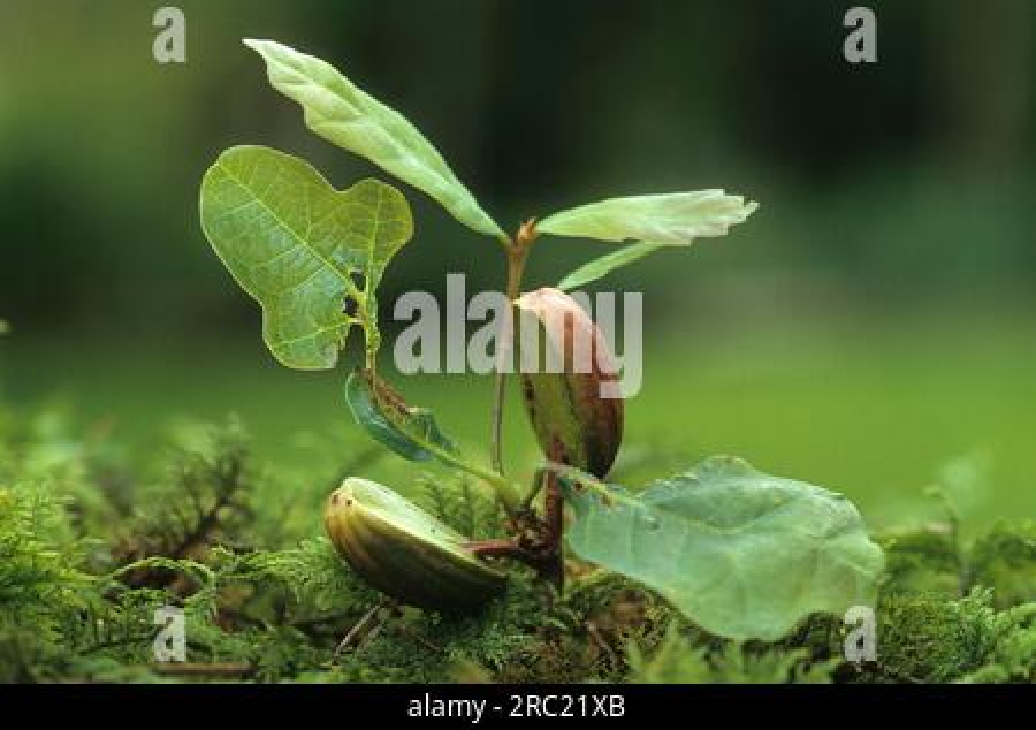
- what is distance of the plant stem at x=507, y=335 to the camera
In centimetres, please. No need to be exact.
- around 33 cm
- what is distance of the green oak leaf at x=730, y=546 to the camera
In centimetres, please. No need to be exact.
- around 31 cm
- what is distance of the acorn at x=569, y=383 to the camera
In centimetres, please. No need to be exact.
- around 33 cm
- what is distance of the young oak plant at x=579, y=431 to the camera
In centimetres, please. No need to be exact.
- around 33 cm
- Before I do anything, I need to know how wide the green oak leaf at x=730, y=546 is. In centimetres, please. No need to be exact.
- around 2 cm
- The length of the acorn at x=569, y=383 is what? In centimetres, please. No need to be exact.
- around 3 cm
